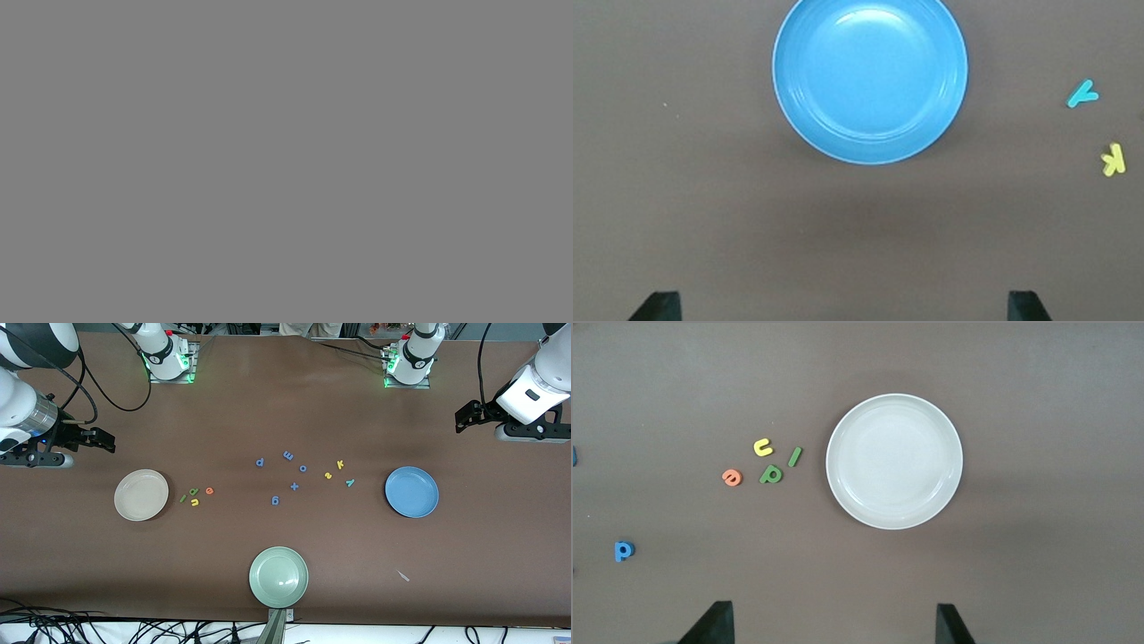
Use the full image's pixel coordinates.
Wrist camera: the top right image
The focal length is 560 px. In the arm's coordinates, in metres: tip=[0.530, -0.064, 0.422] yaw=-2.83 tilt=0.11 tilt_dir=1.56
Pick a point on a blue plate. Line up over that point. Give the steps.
Blue plate: at (870, 66)
Spot straight below the gripper: (885, 77)
Error right in the picture ≈ -0.015 m
Error up in the picture ≈ 0.012 m
Picture right, in the arm's axes = (cos(yaw), sin(yaw)) = (cos(-2.83), sin(-2.83)) = (-0.952, -0.307)
Picture up, in the arm's axes = (-sin(yaw), cos(yaw)) = (0.307, -0.952)
Move = error right · picture right + error up · picture up = -0.015 · (-0.952, -0.307) + 0.012 · (0.307, -0.952) = (0.018, -0.007) m
Goal = tip + move = (0.530, -0.064) + (0.018, -0.007) = (0.548, -0.071) m
Distance to move = √(0.018² + (-0.007)²) = 0.019 m
Lined up to begin with (within 0.02 m)? 0.019 < 0.02, so yes
